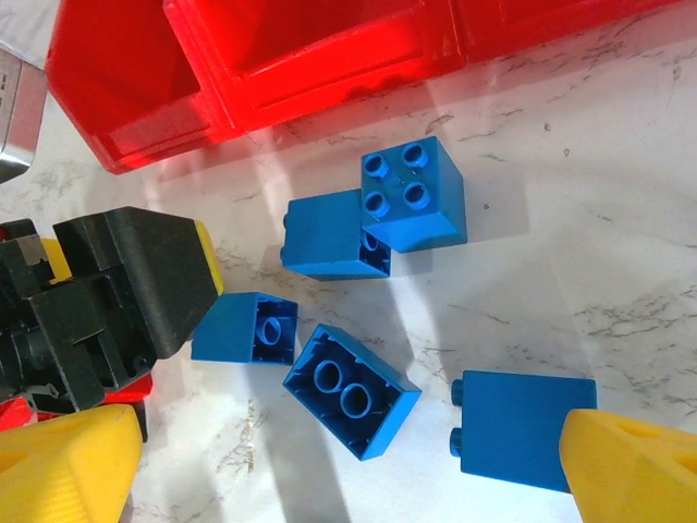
Input: In this photo, does point (448, 224) lie less than 80 mm from the point the shot was taken from?
Output: No.
Input: hey which is further back, point (7, 345) or point (457, 318)
Output: Point (457, 318).
Input: Camera distance of point (118, 232)?
Output: About 155 mm.
Input: Give the depth of point (65, 501) relative to the camera.
Output: About 71 mm.
Input: How far into the scene is point (406, 381), counting from the camera?
Output: About 172 mm.
Input: Along the viewing direction, how far away is point (488, 463)?
Output: About 129 mm.
